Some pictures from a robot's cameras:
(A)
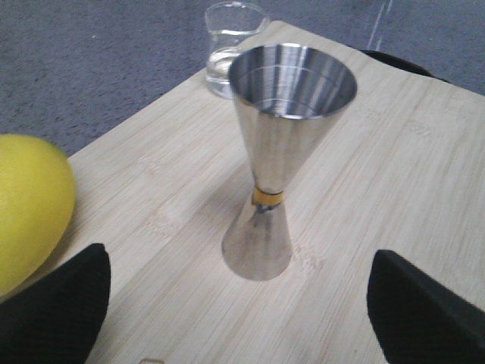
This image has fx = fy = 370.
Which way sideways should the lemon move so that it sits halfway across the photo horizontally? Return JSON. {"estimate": "right"}
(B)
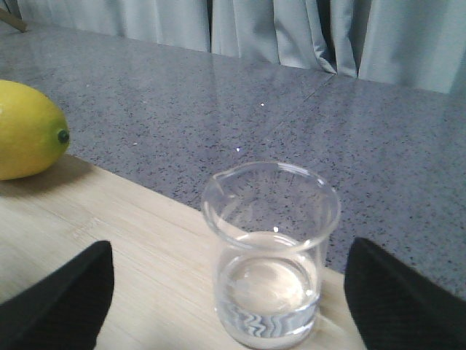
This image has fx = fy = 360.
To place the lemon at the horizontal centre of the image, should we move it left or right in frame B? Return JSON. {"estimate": "right"}
